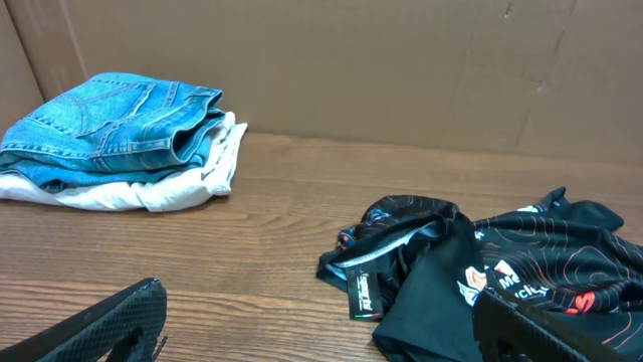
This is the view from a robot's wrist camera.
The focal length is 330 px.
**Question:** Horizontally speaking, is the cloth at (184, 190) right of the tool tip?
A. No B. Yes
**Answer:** A.

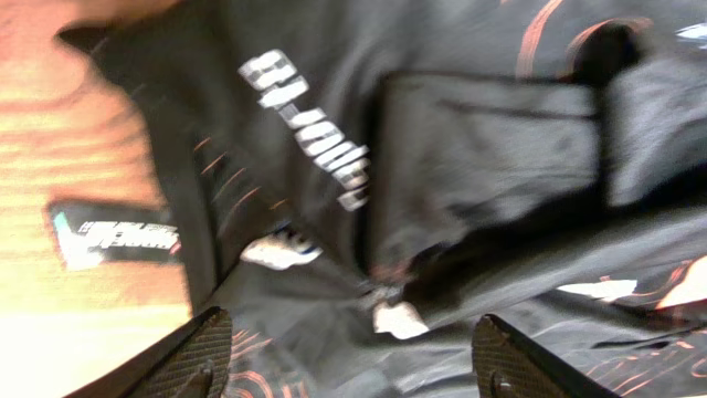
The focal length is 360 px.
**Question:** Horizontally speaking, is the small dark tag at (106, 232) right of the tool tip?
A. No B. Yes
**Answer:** A.

